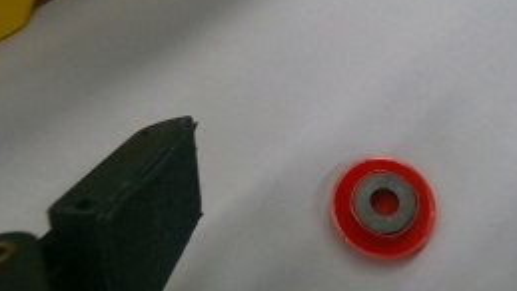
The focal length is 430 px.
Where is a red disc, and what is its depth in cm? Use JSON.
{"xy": [394, 246], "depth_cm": 11.6}
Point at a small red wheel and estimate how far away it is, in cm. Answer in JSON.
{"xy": [382, 202], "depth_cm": 12.2}
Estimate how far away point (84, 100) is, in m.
0.142
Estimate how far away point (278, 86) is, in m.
0.147
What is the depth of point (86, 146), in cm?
13.3
